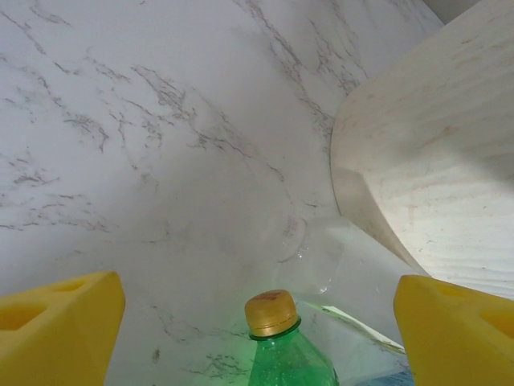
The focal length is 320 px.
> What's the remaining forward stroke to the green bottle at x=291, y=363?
Approx. 0.037 meters.
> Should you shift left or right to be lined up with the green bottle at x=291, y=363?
Right.
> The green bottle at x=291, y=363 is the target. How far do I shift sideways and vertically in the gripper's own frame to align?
0.018 meters right and 0.098 meters down.
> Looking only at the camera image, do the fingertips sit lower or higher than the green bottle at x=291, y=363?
Higher.
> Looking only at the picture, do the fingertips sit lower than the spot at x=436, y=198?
Yes.
